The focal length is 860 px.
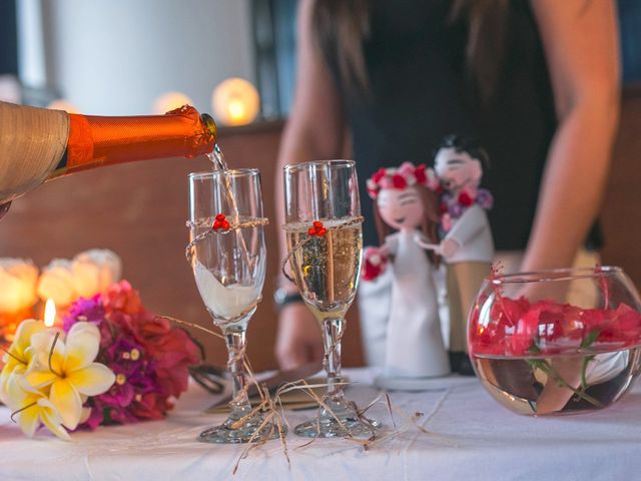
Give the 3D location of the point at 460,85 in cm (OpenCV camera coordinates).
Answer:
(21, -23, 131)

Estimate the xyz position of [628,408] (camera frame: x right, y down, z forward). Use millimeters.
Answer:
(234, 127, 656)

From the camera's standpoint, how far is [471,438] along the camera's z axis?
596mm

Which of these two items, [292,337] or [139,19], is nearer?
[292,337]

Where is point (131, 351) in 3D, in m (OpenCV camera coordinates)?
(-0.17, 0.10, 0.77)

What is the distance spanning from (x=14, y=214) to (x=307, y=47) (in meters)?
1.08

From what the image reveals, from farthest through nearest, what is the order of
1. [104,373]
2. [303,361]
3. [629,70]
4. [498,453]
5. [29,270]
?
[629,70] > [303,361] > [29,270] > [104,373] > [498,453]

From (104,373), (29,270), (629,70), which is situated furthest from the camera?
(629,70)

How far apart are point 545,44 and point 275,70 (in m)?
4.31

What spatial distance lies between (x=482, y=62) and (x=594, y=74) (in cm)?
17

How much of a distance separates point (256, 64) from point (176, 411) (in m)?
4.79

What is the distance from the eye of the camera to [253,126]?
202cm

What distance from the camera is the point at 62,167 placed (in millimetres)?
613

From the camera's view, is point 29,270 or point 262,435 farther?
point 29,270

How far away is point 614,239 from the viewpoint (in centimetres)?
180

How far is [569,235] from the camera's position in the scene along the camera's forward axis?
1.16 metres

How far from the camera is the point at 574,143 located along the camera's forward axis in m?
1.20

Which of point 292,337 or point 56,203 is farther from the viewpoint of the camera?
point 56,203

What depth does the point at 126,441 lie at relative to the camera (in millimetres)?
675

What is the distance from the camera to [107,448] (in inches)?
25.6

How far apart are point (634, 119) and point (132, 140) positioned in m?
1.39

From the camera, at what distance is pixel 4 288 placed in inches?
35.3

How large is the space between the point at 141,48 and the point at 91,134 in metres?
5.16
